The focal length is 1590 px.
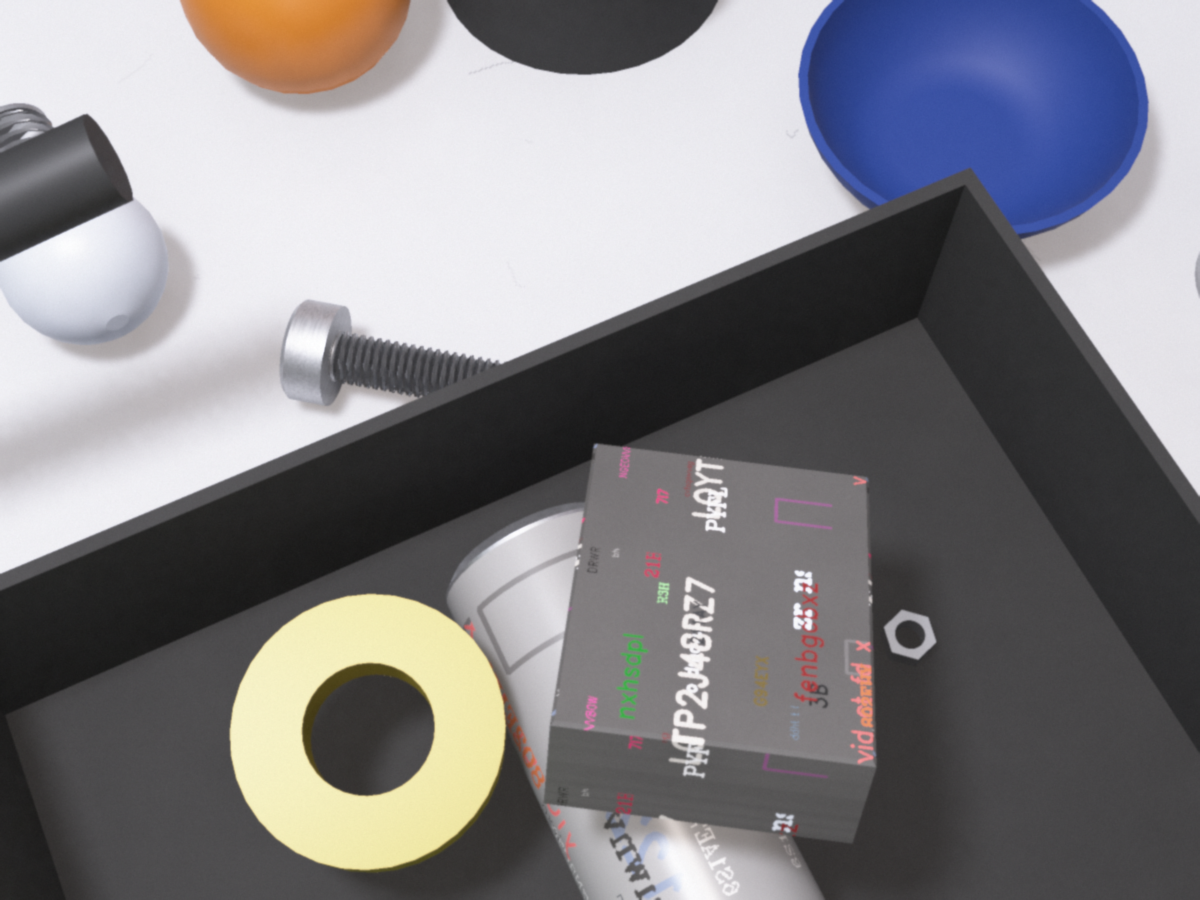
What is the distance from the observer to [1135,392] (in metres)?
0.487

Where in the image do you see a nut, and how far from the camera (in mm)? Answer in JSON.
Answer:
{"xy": [913, 624], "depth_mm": 448}

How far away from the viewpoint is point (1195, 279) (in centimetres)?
50.3

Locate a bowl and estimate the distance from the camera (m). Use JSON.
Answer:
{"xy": [976, 101], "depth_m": 0.528}

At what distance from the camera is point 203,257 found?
0.507m

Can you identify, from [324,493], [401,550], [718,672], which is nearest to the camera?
[718,672]

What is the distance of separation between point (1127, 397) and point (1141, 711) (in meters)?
0.096

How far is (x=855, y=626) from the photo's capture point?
35.4 cm

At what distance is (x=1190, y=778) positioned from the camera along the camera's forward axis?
434 mm

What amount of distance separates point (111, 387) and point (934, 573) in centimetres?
25.3

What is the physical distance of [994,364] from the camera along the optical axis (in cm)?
45.7

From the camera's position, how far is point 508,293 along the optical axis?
1.646 feet

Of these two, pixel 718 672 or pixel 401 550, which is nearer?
pixel 718 672

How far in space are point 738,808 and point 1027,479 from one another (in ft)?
0.564

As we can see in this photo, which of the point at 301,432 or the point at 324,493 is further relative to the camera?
the point at 301,432

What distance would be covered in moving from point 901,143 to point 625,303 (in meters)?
0.107

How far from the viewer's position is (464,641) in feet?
1.284

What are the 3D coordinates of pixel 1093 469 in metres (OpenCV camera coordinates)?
(0.132, 0.005, 0.427)

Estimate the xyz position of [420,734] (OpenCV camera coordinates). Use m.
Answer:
(-0.049, 0.078, 0.439)
